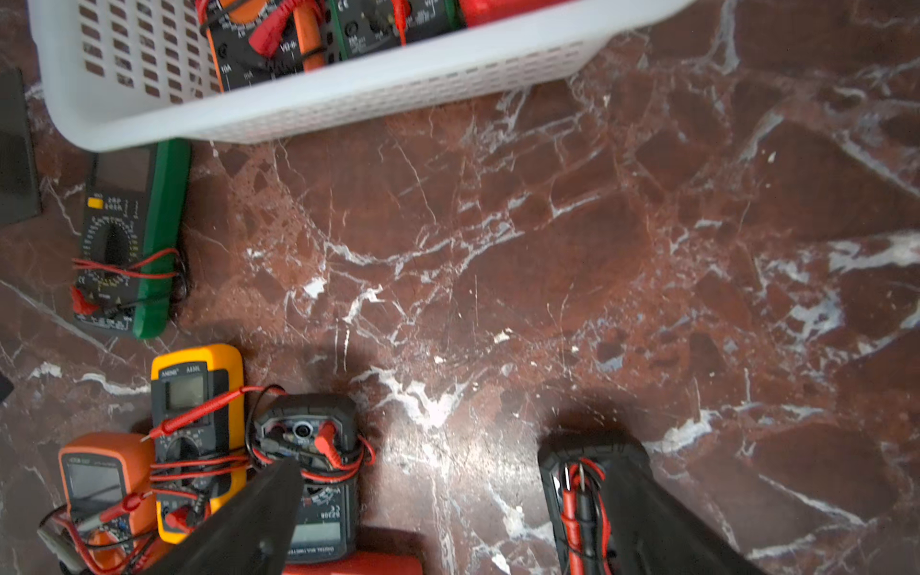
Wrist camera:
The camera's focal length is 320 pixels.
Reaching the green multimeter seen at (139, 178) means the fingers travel 11 inches to the left, 2 inches up and 9 inches forward.
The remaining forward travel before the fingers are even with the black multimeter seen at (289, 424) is 4 inches.
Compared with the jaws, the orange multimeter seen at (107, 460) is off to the left.
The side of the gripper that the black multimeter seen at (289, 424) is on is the left.
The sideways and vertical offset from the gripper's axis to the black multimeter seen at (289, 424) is 4 inches to the left and 4 inches down.
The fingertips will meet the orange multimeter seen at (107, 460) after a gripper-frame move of 12 inches to the left, 6 inches down and 5 inches forward.
